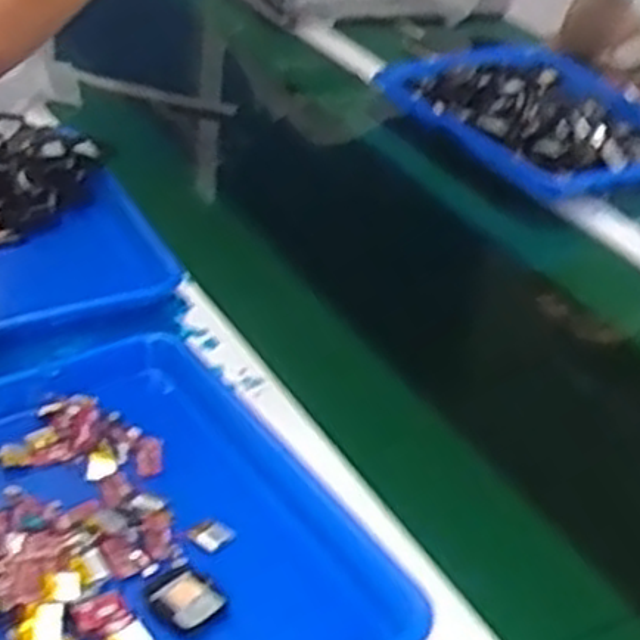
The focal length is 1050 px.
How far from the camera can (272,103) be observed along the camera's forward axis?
1462 mm

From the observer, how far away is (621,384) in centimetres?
136.0

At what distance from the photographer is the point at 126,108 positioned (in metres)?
1.19

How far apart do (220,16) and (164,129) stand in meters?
0.40

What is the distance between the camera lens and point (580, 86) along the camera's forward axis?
121.2 centimetres

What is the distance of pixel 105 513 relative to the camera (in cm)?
63.8

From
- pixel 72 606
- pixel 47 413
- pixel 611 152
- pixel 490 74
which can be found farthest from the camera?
pixel 490 74

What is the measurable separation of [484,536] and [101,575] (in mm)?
279

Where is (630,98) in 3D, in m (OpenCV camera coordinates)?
(0.335, -0.239, 1.187)

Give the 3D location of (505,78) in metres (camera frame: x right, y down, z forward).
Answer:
(0.196, -0.257, 1.161)

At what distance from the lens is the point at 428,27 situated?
1.45 meters

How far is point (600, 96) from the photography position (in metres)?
1.18

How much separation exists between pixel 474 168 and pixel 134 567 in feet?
2.22

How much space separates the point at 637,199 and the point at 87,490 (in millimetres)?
678

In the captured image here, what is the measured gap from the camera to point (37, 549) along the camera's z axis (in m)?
0.61

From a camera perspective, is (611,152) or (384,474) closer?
(384,474)

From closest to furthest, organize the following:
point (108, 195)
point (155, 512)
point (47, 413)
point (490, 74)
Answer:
point (155, 512) < point (47, 413) < point (108, 195) < point (490, 74)

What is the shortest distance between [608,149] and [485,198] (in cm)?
16.1

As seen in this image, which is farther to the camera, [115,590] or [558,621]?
[558,621]

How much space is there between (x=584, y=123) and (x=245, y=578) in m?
0.67

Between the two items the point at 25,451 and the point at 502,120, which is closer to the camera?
the point at 25,451

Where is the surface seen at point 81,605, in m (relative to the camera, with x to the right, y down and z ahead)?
(-0.134, 0.161, 0.578)

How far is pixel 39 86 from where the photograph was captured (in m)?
1.11
